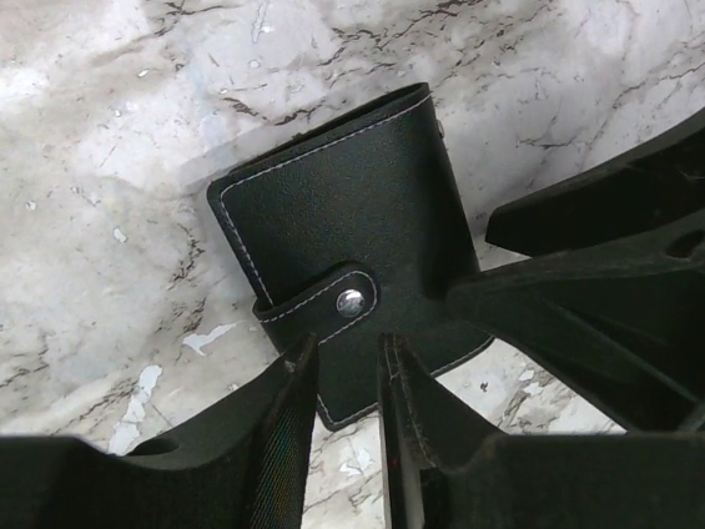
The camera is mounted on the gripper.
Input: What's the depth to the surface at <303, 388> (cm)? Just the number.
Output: 11.3
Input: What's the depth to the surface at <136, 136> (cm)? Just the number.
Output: 15.6
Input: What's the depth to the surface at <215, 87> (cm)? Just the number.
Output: 16.0
